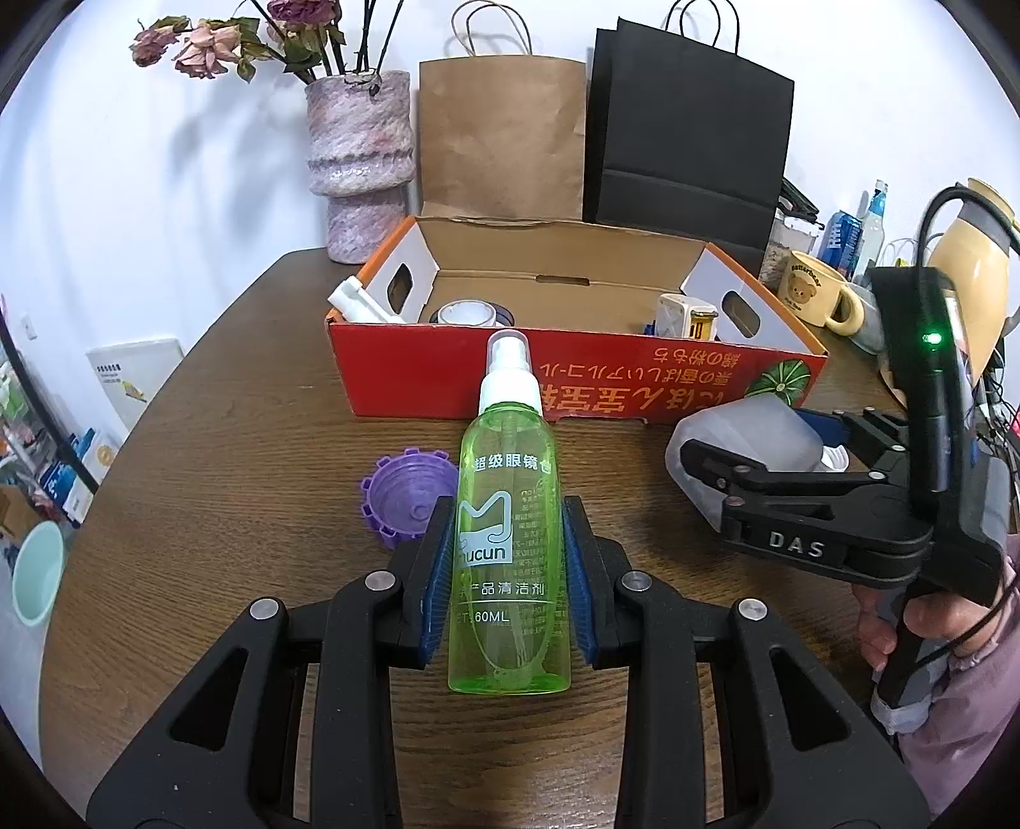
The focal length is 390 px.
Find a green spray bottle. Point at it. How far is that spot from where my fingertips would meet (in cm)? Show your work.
Where the fingertips would meet: pixel (506, 506), depth ≈ 13.1 cm
Green spray bottle: pixel (508, 597), depth ≈ 8.5 cm
Ahead = object depth − fingertip depth = 8.5 − 13.1 = -4.6 cm
Right of the fingertips ≈ 0.1 cm
Down from the fingertips ≈ 1.1 cm
Straight-line distance = √(ahead² + right² + down²) = √((-4.6)² + 0.1² + 1.1²) = 4.7 cm
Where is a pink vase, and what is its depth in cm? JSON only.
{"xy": [363, 139], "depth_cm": 32.3}
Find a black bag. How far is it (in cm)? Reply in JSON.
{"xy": [688, 125], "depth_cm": 33.0}
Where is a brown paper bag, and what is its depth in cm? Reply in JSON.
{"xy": [501, 122], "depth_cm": 37.2}
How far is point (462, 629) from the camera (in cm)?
8.5
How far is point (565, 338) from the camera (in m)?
0.197
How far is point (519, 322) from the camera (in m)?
0.335
